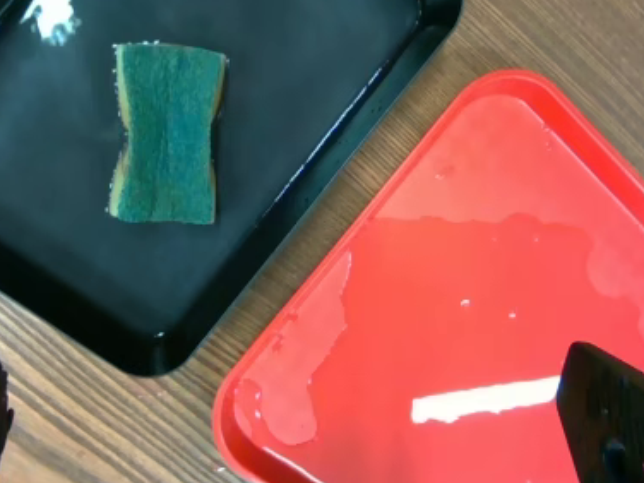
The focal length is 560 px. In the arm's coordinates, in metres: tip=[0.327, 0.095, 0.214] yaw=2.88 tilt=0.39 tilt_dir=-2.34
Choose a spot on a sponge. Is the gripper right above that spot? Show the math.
Sponge: at (166, 132)
Where the gripper would land: (206, 194)
Offset right in the picture ≈ -0.020 m
Offset up in the picture ≈ 0.033 m
Picture right, in the arm's axes = (cos(yaw), sin(yaw)) = (cos(2.88), sin(2.88)) = (-0.966, 0.259)
Picture up, in the arm's axes = (-sin(yaw), cos(yaw)) = (-0.259, -0.966)
Move = offset right × picture right + offset up × picture up = -0.020 × (-0.966, 0.259) + 0.033 × (-0.259, -0.966) = (0.011, -0.037) m
Target = tip + move = (0.327, 0.095) + (0.011, -0.037) = (0.338, 0.058) m
Length of the move = √(0.011² + (-0.037)²) = 0.039 m
Lined up (within 0.02 m)? 0.039 ≥ 0.02, so no
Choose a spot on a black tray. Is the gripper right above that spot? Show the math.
Black tray: at (146, 290)
Where the gripper would land: (206, 194)
Offset right in the picture ≈ -0.033 m
Offset up in the picture ≈ -0.058 m
Picture right, in the arm's axes = (cos(yaw), sin(yaw)) = (cos(2.88), sin(2.88)) = (-0.966, 0.259)
Picture up, in the arm's axes = (-sin(yaw), cos(yaw)) = (-0.259, -0.966)
Move = offset right × picture right + offset up × picture up = -0.033 × (-0.966, 0.259) + (-0.058) × (-0.259, -0.966) = (0.047, 0.047) m
Target = tip + move = (0.327, 0.095) + (0.047, 0.047) = (0.374, 0.142) m
Length of the move = √(0.047² + 0.047²) = 0.066 m
Lined up (within 0.02 m)? 0.066 ≥ 0.02, so no
